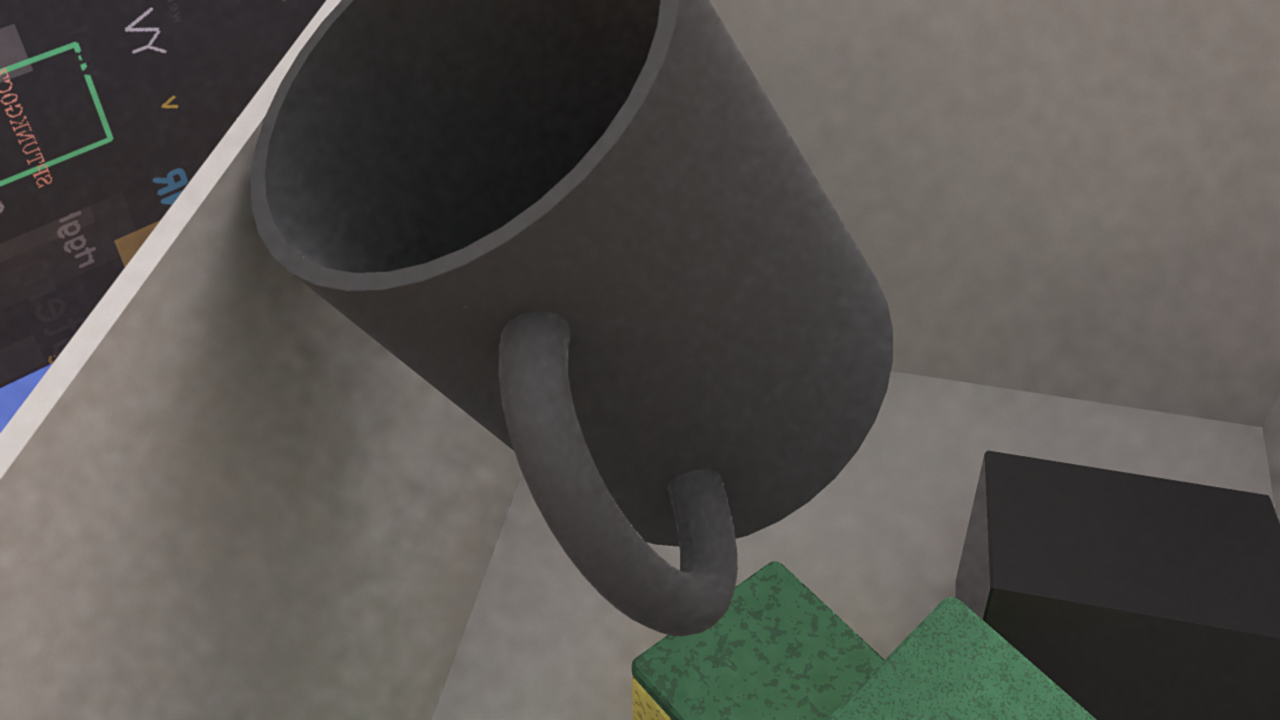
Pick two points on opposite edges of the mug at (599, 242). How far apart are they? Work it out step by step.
Real size ≈ 7.2 cm
Edge pixels: (443, 394), (760, 87)
Size in the image = √((760 − 443)² + (394 − 87)²) = 441 px
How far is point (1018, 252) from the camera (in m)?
0.422
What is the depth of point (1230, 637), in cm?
31.9
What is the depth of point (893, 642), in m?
0.393
